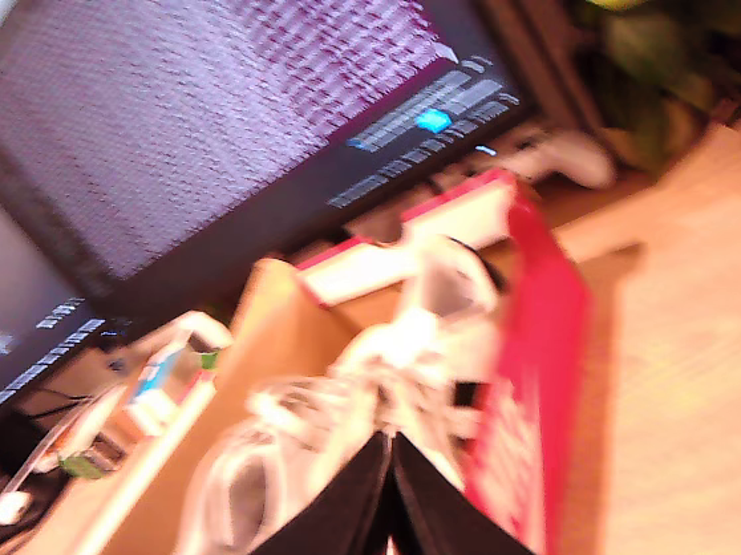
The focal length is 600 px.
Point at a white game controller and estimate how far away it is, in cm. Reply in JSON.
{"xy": [571, 153], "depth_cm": 52.4}
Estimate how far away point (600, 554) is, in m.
0.274
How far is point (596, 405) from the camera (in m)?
0.341
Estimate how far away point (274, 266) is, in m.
0.489
